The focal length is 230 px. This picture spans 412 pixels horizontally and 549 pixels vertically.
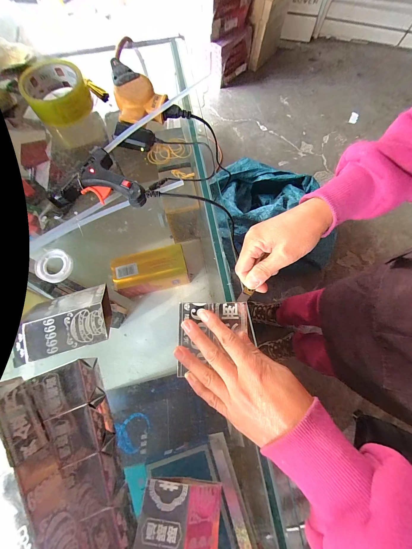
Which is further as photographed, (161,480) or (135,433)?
(135,433)

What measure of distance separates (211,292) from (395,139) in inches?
15.16

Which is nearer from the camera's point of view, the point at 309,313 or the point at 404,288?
the point at 404,288

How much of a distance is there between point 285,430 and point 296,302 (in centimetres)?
59.2

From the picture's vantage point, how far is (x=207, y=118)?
53.64 inches

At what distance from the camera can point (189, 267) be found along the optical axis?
1.783ft

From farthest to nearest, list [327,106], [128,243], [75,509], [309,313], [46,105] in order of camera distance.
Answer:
[327,106]
[309,313]
[128,243]
[46,105]
[75,509]

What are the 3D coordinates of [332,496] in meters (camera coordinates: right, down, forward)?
(0.098, 0.172, 0.179)

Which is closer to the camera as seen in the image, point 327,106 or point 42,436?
point 42,436

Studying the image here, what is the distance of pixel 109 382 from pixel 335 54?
2.244 meters

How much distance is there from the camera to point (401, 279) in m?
0.422

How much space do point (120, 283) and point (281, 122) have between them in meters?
1.520

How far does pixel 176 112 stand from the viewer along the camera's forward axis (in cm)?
34.4

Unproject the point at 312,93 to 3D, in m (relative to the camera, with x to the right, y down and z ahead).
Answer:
(0.683, -1.168, 1.491)

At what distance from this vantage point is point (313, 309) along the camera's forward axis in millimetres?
735

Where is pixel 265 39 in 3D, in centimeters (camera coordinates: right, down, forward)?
(34.2, -135.0, 133.3)

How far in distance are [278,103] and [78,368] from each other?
1.791 metres

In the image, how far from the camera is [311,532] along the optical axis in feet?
0.627

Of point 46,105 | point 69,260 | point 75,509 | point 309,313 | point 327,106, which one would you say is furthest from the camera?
point 327,106

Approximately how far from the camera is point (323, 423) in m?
0.199

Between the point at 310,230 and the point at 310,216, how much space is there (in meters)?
0.015

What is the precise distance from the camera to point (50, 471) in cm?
19.2

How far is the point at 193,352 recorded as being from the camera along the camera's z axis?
0.883ft
